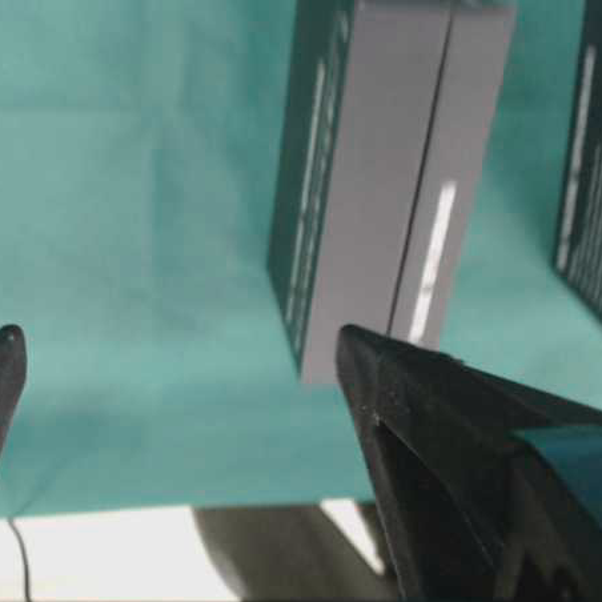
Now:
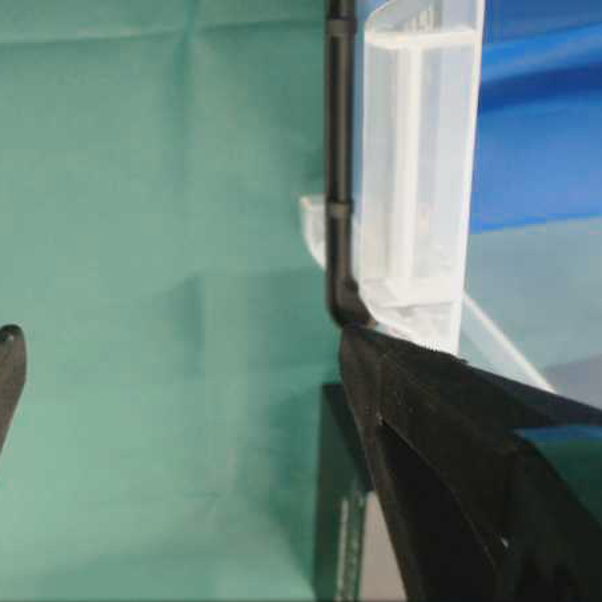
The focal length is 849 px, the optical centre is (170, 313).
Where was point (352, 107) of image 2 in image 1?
out of view
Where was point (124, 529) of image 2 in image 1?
[34, 156]
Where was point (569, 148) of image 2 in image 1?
out of view
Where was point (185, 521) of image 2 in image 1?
[113, 152]
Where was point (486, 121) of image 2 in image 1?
out of view
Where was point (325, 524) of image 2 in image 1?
[290, 151]
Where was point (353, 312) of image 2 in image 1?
out of view
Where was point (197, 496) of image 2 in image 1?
[130, 115]
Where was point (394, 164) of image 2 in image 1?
out of view
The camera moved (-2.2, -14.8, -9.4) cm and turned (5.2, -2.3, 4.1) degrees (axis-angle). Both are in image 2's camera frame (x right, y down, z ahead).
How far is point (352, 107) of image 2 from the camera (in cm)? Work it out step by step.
In image 1: out of view, so can't triangulate
Depth by eye ≈ 27.4 cm
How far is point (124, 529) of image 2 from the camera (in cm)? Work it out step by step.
In image 1: (34, 156)
Lens distortion: small
Corrected for the turn = (34, 156) rotated by (-5.2, 2.3, -4.1) degrees = (62, 244)
Shift in y = 244 - 529 = -285 px
Pixels from centre = 244 - 313 = -69 px
Depth = (focal length × move down - pixels from centre × move ahead) / shift = (849 × (-14.8) - (-69) × (-9.4)) / (-285) = (-12565.2 - 648.6) / (-285) = -13213.8 / (-285) = 46.4 cm
